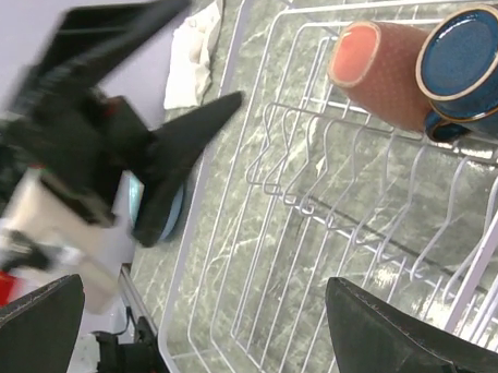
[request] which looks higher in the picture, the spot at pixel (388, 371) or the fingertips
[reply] the fingertips
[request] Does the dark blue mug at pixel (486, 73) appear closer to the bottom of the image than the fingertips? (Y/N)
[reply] N
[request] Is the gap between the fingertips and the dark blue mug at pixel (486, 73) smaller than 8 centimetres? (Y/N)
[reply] N
